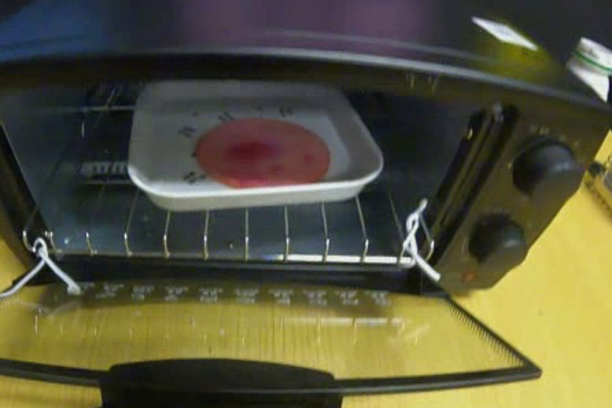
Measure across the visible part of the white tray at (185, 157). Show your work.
Real span ≈ 16.3 cm
Edges: (129, 146), (378, 146)
Apparent span = 378 − 129 = 249 px
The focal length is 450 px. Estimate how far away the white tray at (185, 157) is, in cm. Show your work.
Distance from the camera = focal length × real span ÷ apparent span = 450 × 16.3 ÷ 249 = 29.5 cm
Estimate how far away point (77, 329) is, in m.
0.27
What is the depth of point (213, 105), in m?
0.32
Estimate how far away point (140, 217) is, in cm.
28.1
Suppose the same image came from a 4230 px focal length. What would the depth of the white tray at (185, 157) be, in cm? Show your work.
Distance from the camera = focal length × real span ÷ apparent span = 4230 × 16.3 ÷ 249 = 276.9 cm
